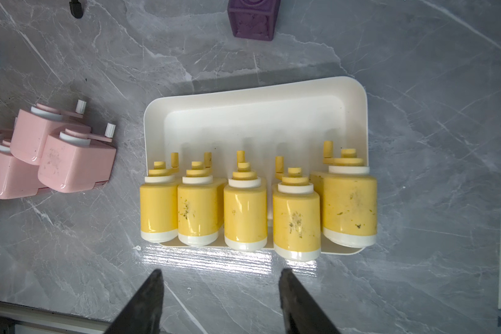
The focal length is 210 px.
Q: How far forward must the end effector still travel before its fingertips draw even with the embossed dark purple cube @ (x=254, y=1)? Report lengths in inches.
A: approx. 8.8 inches
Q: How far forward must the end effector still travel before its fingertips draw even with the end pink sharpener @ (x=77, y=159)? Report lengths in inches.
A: approx. 7.0 inches
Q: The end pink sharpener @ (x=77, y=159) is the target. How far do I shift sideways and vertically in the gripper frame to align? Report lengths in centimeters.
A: left: 18.9 centimeters, down: 2.9 centimeters
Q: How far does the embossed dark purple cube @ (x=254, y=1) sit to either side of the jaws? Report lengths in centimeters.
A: right: 3.4 centimeters
